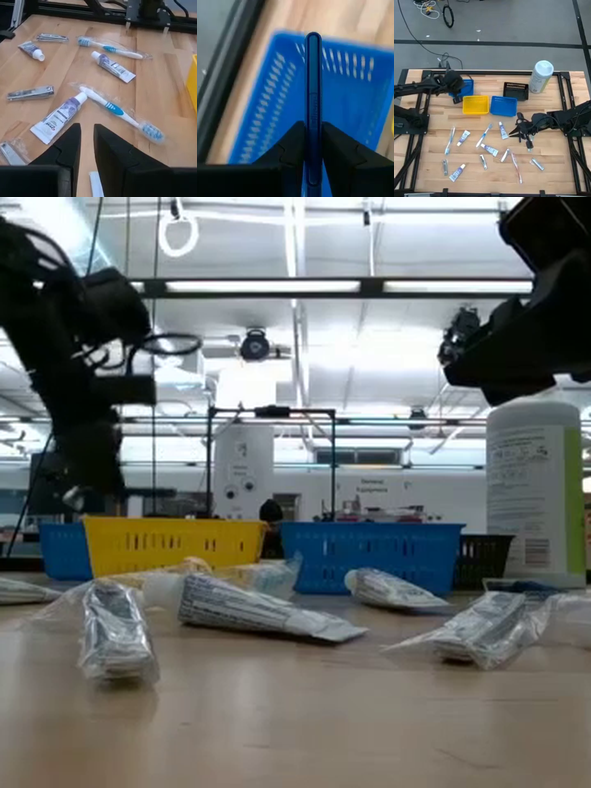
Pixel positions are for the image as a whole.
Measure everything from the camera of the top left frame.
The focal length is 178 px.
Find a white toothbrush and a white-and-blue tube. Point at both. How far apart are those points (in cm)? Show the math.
White toothbrush: pixel (121, 112), depth ≈ 27.9 cm
White-and-blue tube: pixel (59, 116), depth ≈ 26.7 cm
Gap across the image ≈ 9.6 cm
Depth gap = 27.9 - 26.7 = 1.2 cm
Straight-line distance = √(gap across the image² + depth gap²) = √(9.6² + 1.2²) = 9.7 cm
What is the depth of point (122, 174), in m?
0.061
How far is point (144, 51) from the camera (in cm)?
42.9
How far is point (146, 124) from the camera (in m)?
0.255
